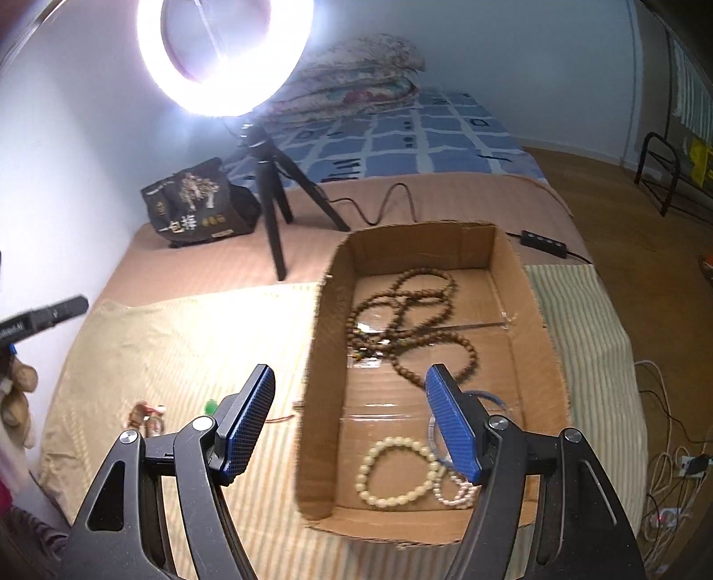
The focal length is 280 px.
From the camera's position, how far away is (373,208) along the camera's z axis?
1.379 ft

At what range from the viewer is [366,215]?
1.356 feet

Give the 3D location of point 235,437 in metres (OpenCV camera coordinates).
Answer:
(-0.036, 0.044, 0.067)

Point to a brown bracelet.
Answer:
[146,415]

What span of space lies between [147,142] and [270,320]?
0.765 meters

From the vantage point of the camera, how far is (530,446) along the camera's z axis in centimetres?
6.3

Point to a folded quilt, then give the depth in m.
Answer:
(356,75), 0.775 m

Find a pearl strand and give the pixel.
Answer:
(457,489)

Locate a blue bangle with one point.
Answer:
[490,397]

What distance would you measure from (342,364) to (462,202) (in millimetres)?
309

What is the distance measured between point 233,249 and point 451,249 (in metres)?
0.347

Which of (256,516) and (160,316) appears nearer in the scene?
(256,516)

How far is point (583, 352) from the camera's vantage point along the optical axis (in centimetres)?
19.9

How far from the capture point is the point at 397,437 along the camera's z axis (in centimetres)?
19.2

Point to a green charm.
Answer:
(211, 406)

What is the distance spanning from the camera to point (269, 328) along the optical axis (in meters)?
0.303

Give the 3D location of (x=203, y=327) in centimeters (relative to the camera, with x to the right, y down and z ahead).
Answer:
(-20.3, 4.9, 32.4)

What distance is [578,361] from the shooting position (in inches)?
7.72

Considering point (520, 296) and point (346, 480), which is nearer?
point (346, 480)

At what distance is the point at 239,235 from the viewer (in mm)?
460

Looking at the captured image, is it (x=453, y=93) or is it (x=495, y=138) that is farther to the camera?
(x=453, y=93)

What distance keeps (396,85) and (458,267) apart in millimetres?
877

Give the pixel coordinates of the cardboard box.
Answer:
(325, 339)
